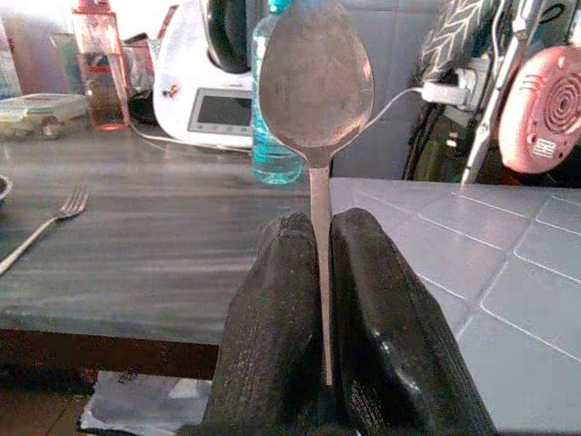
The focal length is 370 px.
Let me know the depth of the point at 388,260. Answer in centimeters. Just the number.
7
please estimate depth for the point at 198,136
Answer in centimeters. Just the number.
61
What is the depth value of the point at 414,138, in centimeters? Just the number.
82
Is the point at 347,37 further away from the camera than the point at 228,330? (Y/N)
Y
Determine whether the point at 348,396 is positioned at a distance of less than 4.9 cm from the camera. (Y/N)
N
